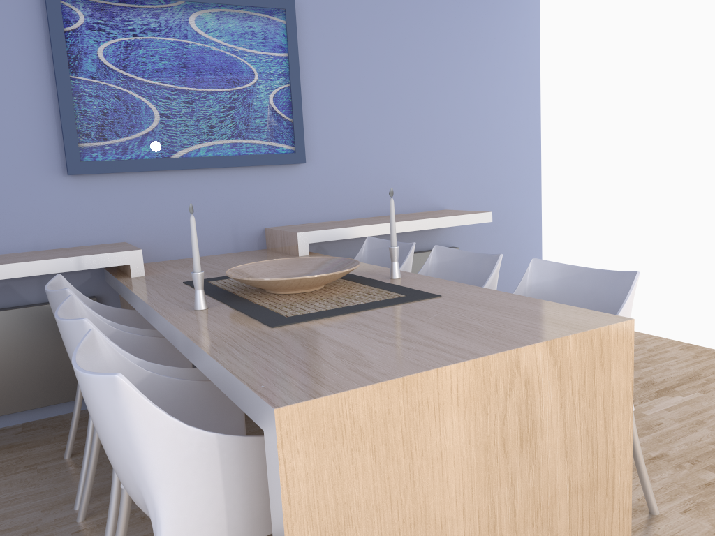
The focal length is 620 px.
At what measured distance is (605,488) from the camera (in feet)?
5.34

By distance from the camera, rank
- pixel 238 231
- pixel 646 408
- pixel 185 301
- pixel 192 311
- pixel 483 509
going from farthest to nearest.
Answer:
1. pixel 238 231
2. pixel 646 408
3. pixel 185 301
4. pixel 192 311
5. pixel 483 509

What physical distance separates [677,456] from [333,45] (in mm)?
2757

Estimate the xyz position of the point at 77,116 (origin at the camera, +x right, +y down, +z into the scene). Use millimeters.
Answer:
(-1340, -726, 2961)

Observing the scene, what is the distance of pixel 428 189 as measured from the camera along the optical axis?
4.09 metres

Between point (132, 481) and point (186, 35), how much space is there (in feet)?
8.32

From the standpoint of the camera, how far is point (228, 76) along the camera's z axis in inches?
130

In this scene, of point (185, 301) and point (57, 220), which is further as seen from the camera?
point (57, 220)

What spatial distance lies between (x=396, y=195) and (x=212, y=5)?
154cm

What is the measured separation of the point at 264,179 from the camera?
11.6 feet

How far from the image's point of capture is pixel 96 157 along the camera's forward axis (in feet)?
9.91

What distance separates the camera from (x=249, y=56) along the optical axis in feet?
10.9

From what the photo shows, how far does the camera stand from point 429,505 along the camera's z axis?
1339 mm

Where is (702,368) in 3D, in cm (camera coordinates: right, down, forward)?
(183, 53, 328)

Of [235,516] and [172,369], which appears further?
[172,369]

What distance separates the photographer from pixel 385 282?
2.31 m

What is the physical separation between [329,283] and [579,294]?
896 millimetres

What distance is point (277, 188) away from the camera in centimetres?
357

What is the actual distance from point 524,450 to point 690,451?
130cm

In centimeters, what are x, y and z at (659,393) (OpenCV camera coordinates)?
(145, 60, 297)

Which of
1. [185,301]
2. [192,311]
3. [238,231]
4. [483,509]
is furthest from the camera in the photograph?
[238,231]

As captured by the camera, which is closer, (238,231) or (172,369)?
(172,369)

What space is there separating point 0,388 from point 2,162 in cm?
106
